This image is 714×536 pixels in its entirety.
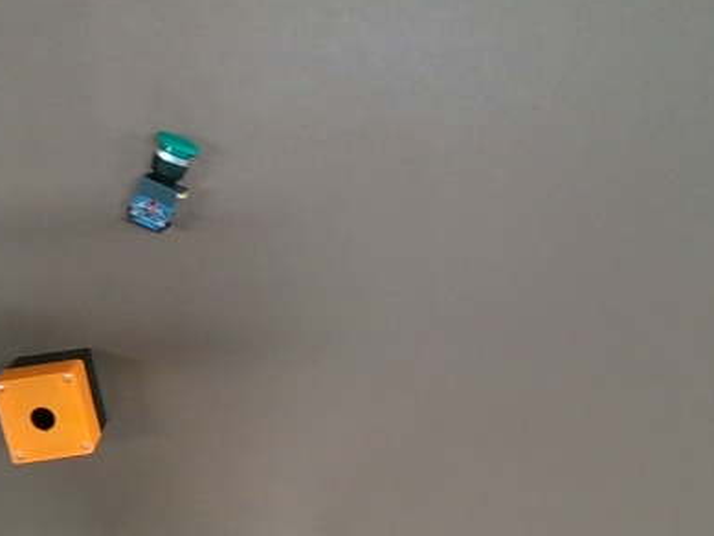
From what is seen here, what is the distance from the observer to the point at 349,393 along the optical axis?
67.8cm

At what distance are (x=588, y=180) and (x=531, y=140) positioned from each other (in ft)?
0.215

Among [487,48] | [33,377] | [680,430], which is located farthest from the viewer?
[680,430]

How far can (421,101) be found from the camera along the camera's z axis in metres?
0.625

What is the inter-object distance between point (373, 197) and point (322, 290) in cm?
9.6

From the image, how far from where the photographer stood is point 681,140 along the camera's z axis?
662mm

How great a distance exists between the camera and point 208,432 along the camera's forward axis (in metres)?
0.669

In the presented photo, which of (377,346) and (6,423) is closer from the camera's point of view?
(6,423)

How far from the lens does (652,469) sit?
73.8 centimetres

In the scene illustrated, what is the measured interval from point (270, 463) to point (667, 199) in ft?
1.459

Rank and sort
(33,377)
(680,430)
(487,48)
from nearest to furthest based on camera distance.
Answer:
(33,377) → (487,48) → (680,430)

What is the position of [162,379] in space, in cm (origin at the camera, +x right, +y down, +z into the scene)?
(-18.3, 10.5, 65.1)

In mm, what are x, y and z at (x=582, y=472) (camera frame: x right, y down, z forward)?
(231, 210, 729)

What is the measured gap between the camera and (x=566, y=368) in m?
0.700

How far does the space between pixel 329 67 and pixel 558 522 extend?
51.0cm

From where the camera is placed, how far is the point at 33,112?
0.586 m

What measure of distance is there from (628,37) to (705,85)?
83 millimetres

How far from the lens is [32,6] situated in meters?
0.568

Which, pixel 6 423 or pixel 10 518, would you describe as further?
pixel 10 518

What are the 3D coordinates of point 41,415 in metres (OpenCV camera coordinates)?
(-0.274, 0.128, 0.589)

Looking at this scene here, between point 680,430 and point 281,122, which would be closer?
point 281,122

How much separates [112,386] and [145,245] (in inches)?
5.51

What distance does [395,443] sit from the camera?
695 millimetres
